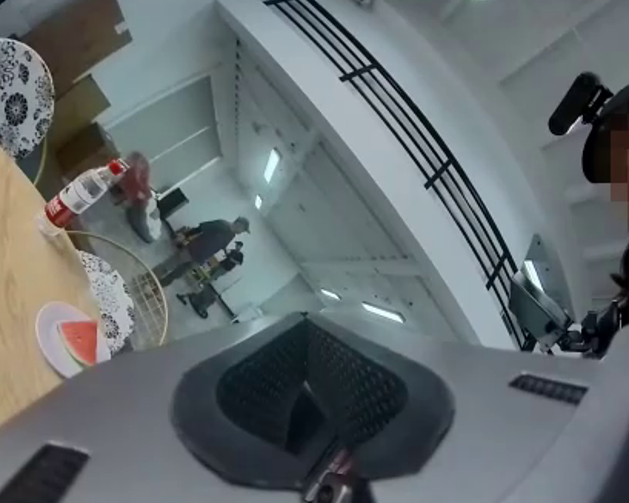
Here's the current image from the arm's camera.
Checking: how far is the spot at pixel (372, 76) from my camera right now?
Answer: 2.077 meters
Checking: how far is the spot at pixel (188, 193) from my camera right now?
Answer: 4.963 meters
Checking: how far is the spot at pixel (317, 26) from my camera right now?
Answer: 1.947 meters
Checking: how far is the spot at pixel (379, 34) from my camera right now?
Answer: 2.190 meters
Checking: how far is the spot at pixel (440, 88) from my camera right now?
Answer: 2.295 meters
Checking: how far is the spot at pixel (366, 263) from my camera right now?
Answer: 3.289 meters
